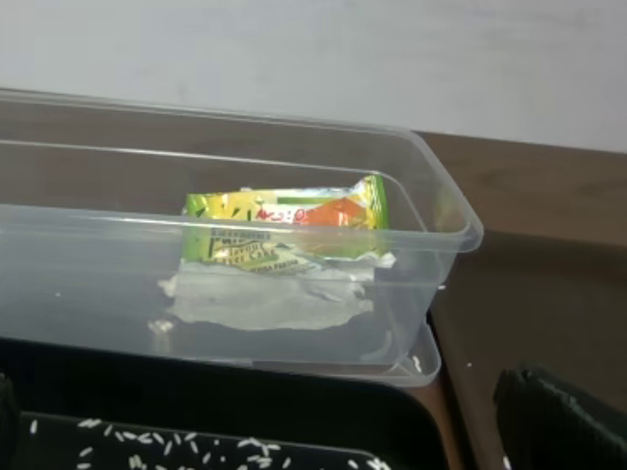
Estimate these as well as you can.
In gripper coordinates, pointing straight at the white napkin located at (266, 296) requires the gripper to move down.
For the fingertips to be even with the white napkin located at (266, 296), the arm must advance 0.154 meters.
